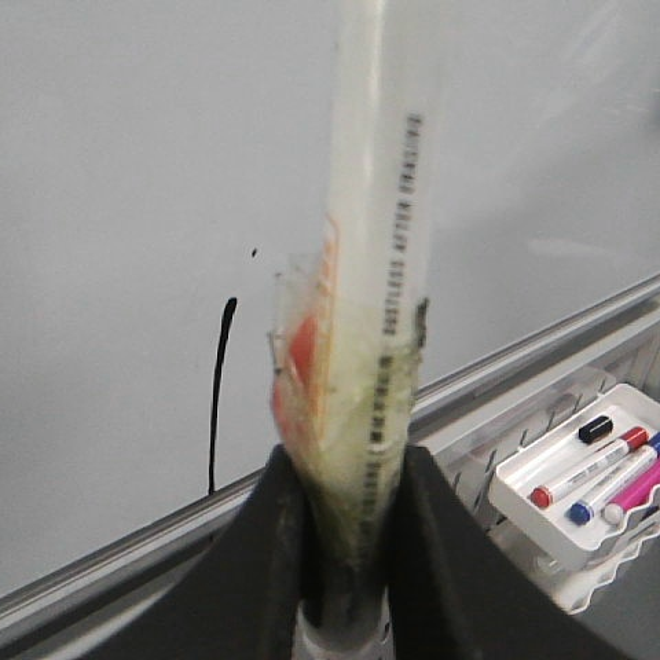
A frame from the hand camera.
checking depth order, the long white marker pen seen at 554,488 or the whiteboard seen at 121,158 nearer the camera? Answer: whiteboard
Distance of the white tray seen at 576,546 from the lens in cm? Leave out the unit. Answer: 46.8
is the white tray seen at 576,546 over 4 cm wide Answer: Yes.
